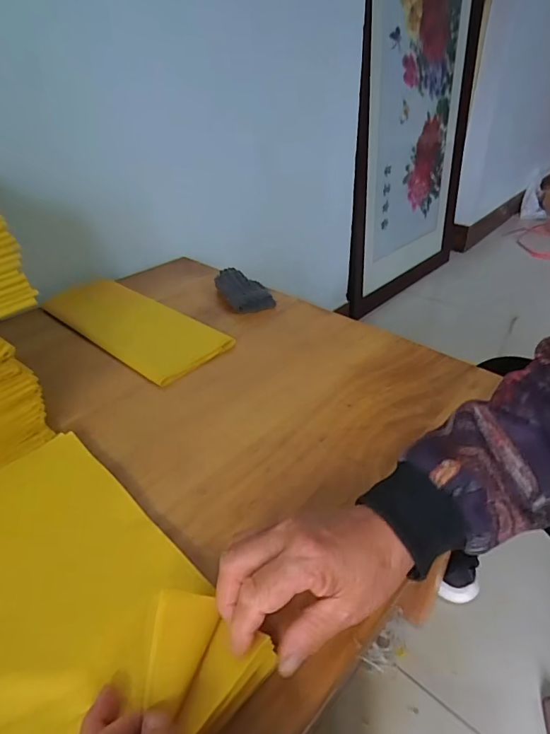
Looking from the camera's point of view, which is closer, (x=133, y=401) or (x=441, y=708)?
(x=133, y=401)

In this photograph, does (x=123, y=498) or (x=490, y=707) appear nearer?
(x=123, y=498)

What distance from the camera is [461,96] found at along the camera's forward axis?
1.62 meters

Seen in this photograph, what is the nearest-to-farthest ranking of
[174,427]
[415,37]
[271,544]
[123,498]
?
[271,544], [123,498], [174,427], [415,37]

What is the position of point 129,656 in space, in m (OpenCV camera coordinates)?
(-0.091, 0.181, 0.276)

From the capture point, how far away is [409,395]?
49.3 centimetres

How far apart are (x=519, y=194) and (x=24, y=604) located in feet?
8.80

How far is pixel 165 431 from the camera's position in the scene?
455 mm

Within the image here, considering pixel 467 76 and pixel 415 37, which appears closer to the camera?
pixel 415 37

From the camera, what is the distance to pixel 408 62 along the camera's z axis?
1.33m

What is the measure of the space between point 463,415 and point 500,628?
553 mm

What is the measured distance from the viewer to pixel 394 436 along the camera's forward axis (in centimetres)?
44.0

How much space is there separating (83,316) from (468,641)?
0.76 m

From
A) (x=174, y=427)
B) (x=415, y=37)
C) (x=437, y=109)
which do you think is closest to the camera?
(x=174, y=427)

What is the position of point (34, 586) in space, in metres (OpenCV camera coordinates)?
(-0.168, 0.153, 0.309)

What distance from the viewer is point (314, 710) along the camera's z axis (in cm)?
26.3

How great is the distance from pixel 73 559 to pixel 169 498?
0.09 meters

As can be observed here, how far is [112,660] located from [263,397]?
27.8 cm

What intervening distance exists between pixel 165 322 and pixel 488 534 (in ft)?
1.59

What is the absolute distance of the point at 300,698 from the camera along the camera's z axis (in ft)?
0.87

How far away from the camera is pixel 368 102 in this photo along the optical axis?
1194mm

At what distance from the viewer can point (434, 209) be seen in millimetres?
1710

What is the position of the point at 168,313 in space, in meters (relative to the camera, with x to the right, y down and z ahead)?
(-0.155, -0.078, 0.644)
